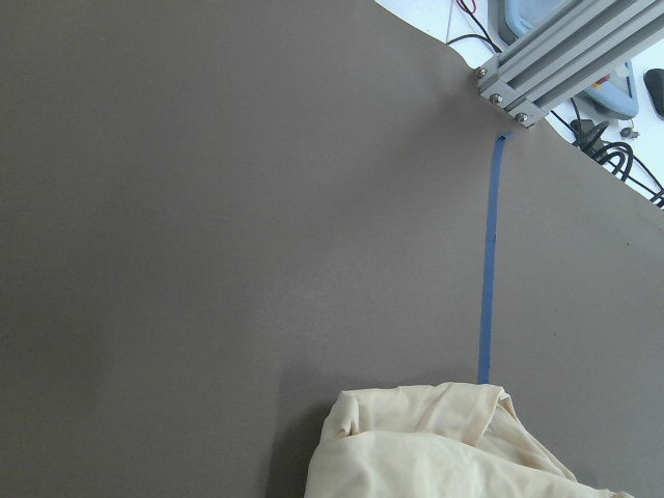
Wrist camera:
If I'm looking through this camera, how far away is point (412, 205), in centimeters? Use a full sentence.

The z-distance from the camera to point (412, 205) is 34.1 cm.

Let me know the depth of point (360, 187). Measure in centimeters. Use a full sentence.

Along the camera's viewing axis, point (360, 187) is 32.2 cm out.

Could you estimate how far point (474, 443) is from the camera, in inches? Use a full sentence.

Measured from the camera, point (474, 443) is 11.7 in away.

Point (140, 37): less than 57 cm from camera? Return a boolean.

true

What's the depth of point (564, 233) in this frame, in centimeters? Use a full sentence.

Point (564, 233) lies at roughly 42.8 cm from the camera.

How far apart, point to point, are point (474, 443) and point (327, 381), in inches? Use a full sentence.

Between point (474, 443) and point (327, 381), the distance is 4.3 in.

